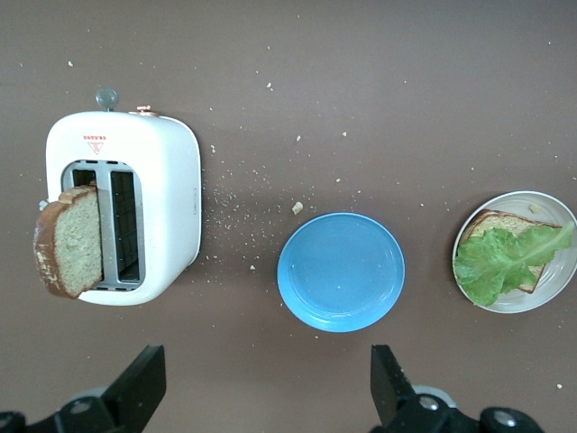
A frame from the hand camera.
Are my fingertips within 10 cm of the toaster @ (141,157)? (yes/no)
No
can u tell if the blue plate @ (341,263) is left or right of gripper
Answer in a sentence.
The blue plate lies to the gripper's right.
What's the approach-axis offset to the blue plate from the fingertips? Answer in a sentence.
Projected onto the approach axis, the distance from the fingertips to the blue plate comes to 39.1 cm.
